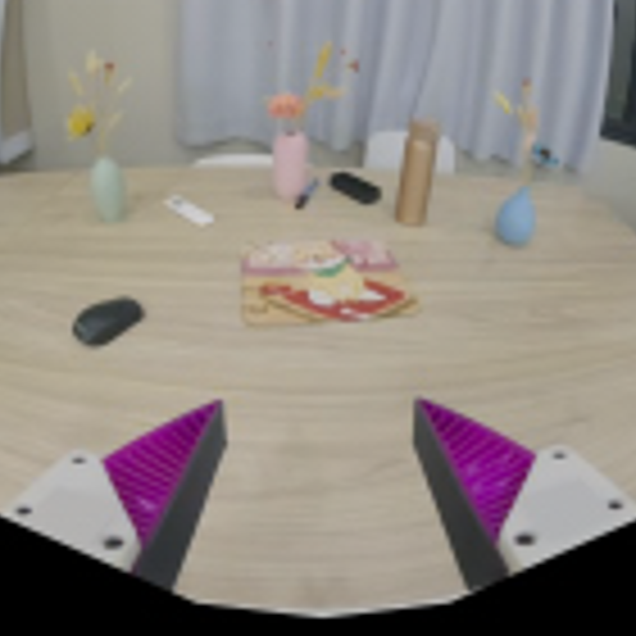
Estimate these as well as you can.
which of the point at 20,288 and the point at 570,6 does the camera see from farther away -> The point at 570,6.
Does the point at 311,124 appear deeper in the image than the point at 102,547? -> Yes.
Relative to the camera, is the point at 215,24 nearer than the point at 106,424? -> No.
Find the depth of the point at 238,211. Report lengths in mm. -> Approx. 774 millimetres.
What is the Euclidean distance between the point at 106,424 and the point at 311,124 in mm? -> Approx. 1220 millimetres.
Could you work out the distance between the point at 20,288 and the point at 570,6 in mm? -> Approx. 1888 millimetres.
